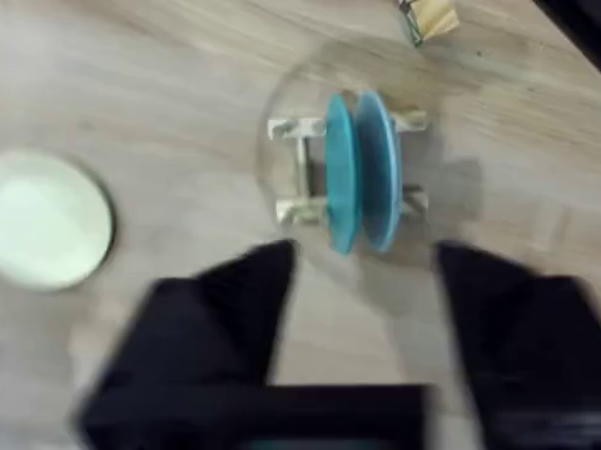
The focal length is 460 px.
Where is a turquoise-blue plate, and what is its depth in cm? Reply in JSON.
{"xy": [342, 173], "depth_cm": 30.2}
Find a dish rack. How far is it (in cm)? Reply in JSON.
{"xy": [298, 128], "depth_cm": 37.3}
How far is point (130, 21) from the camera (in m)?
0.351
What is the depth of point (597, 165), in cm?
40.0
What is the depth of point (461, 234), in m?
0.406
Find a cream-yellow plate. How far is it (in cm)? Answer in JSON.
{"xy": [34, 220], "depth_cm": 37.5}
